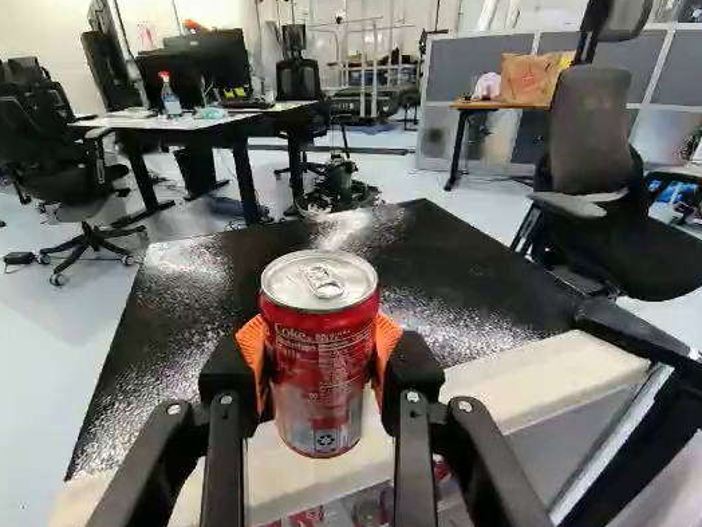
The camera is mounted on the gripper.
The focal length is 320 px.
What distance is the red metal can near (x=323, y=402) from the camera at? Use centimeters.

around 15.7 centimeters

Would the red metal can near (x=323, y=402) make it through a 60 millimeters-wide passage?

yes

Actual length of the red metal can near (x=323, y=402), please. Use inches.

around 4.4 inches

